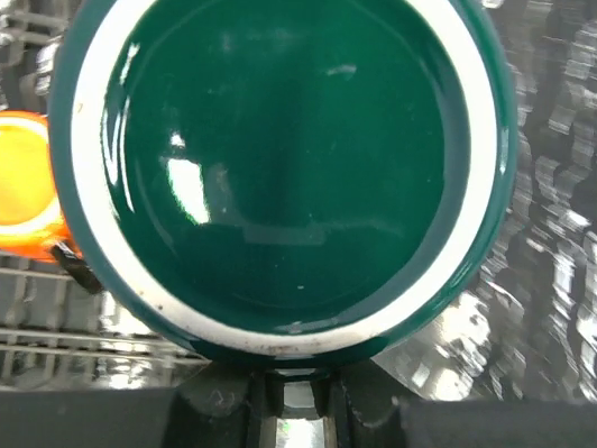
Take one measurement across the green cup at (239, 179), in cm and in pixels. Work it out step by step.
Actual size ~ 7.9 cm
Opposite edges: (55, 179), (512, 179)
Size in the image = 512 - 55 = 457 px
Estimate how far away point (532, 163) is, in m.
0.43
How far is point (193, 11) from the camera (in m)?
0.07
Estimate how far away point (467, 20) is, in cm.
7.1
